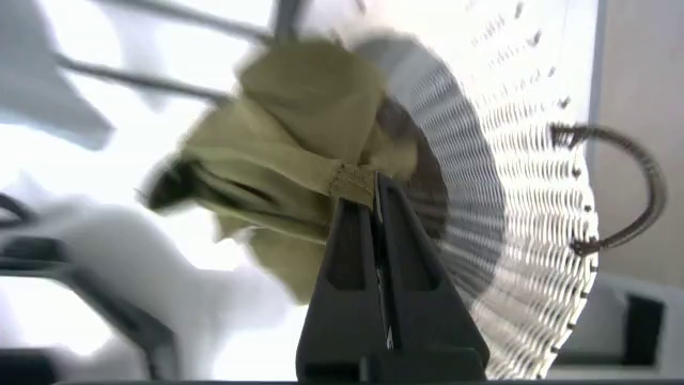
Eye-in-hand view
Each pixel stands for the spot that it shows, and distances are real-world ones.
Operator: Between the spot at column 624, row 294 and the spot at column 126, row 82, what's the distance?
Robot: ~1338 millimeters.
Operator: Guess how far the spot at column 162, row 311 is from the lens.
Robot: ~701 millimeters.
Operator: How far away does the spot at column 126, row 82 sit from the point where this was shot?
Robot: ~654 millimeters.
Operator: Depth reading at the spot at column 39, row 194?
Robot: ~632 millimeters.
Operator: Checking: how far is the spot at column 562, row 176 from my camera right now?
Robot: ~394 millimeters.
